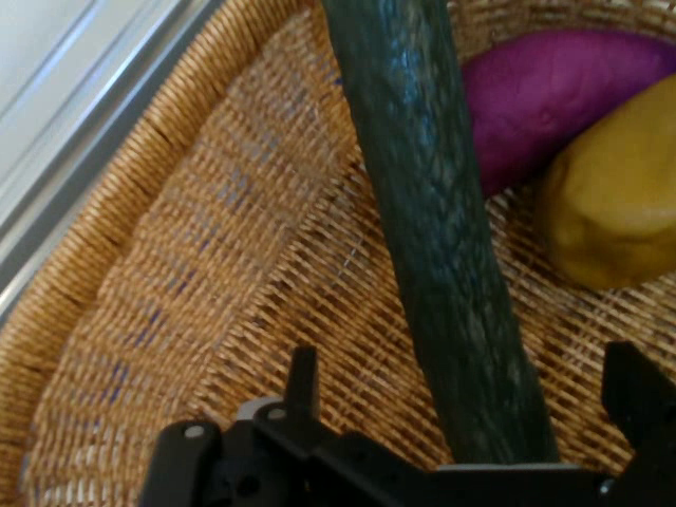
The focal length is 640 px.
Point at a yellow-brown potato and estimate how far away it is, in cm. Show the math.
Location: (606, 195)
Edge pixels: (605, 118), (605, 287)
Span in the image = 287 - 118 = 169 px
Real span ~ 5.8 cm
Distance = focal length * real span / span in the image = 640 * 5.8 / 169 = 22.0 cm
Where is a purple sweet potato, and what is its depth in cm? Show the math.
Location: (539, 89)
Edge pixels: (526, 36), (584, 127)
Span in the image = sqrt((584 - 526)**2 + (127 - 36)**2) = 108 px
Real span ~ 4.1 cm
Distance = focal length * real span / span in the image = 640 * 4.1 / 108 = 24.3 cm
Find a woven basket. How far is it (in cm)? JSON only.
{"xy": [224, 247], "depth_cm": 26.6}
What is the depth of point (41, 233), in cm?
35.8
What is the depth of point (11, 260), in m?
0.349
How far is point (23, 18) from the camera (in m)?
0.361
